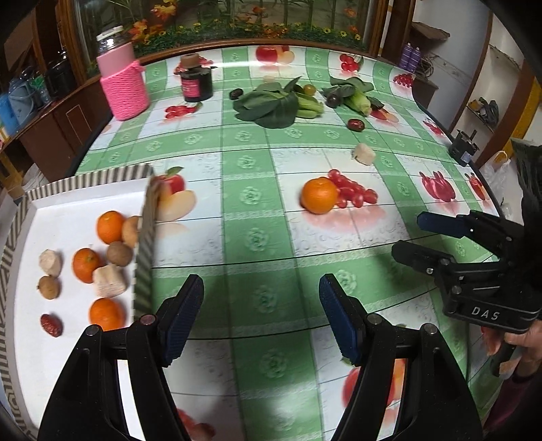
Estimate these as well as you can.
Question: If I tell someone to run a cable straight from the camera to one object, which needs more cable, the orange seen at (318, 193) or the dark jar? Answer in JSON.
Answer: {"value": "the dark jar"}

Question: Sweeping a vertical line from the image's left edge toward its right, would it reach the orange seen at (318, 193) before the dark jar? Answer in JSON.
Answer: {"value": "no"}

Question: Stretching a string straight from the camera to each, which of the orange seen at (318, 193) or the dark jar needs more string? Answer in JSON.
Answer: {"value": "the dark jar"}

